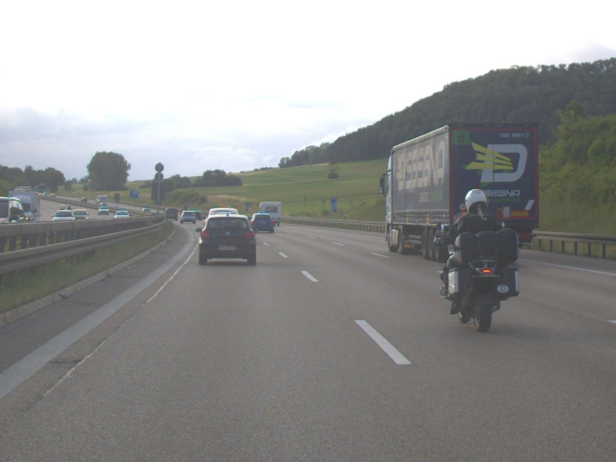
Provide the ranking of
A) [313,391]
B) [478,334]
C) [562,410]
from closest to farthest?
[562,410]
[313,391]
[478,334]

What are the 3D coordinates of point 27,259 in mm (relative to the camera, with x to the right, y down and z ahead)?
(-4548, 458, 23658)

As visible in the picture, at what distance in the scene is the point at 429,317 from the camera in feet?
69.1

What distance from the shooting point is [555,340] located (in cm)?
1743

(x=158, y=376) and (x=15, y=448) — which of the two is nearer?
(x=15, y=448)

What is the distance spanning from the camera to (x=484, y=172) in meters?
40.7

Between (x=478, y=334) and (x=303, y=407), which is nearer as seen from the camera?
(x=303, y=407)

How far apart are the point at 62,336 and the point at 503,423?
813 centimetres

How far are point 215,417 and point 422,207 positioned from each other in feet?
130

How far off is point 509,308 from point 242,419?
709 cm

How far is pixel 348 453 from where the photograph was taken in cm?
926

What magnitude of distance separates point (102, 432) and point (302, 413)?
1.62 m

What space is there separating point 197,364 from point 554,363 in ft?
11.9

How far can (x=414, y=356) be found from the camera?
15.3 meters

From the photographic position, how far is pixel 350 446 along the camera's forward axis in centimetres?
960

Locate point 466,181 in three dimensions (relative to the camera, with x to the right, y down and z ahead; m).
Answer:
(4.36, -1.34, 40.29)

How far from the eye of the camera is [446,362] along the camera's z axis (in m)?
15.0

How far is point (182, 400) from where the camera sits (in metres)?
11.8

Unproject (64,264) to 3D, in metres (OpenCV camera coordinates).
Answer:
(-4.64, 0.64, 27.81)

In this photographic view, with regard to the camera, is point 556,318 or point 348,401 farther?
point 556,318

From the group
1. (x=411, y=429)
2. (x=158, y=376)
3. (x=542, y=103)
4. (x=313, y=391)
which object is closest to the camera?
(x=411, y=429)

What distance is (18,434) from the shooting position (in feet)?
32.7

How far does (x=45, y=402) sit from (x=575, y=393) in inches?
173
